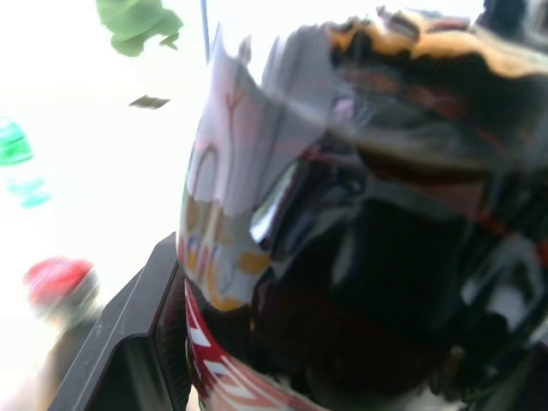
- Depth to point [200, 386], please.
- 2.7 inches or so.
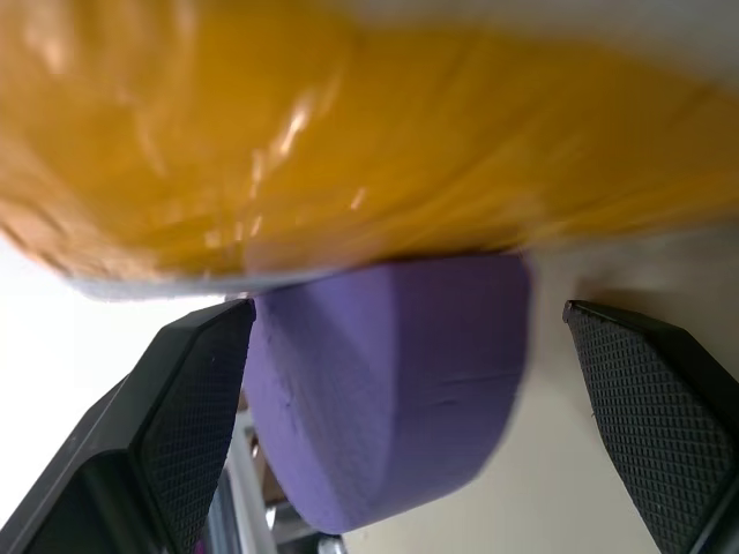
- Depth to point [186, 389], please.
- 2.6 inches or so.
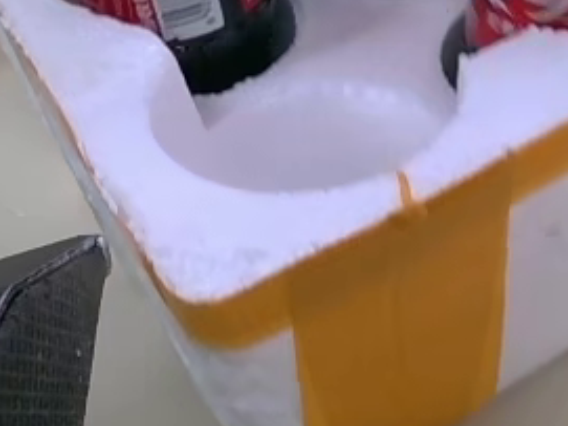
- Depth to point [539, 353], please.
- 8.4 inches or so.
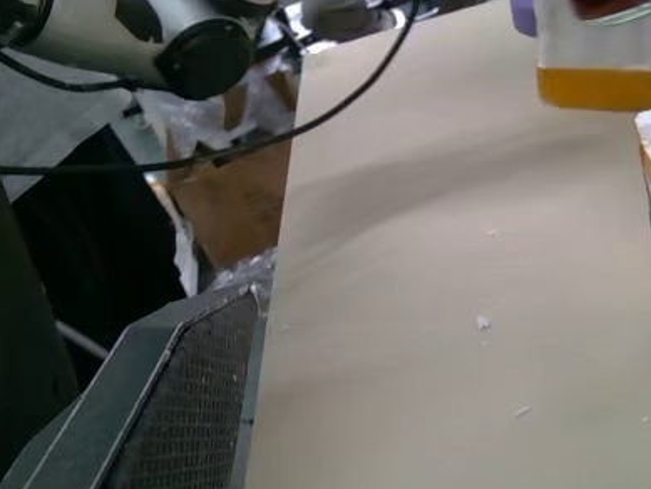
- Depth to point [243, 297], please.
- 3.9 inches or so.
